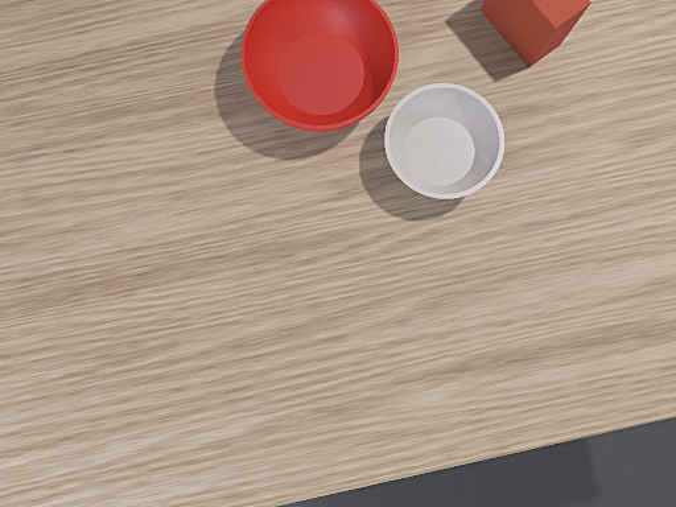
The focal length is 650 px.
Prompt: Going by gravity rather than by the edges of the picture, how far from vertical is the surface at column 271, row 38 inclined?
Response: ~40°

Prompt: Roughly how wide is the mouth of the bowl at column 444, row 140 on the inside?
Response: ~3.5 in

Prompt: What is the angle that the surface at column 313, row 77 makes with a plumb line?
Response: ~90°

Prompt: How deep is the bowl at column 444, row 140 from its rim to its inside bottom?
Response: ~1.1 in

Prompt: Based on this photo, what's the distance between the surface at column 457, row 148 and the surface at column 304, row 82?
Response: ~5.6 in

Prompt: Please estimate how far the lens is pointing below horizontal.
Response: ~82°

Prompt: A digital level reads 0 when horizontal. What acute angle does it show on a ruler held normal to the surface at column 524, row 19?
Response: ~0°

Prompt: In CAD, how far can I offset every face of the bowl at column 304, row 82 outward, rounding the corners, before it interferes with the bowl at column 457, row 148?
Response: ~0.4 in

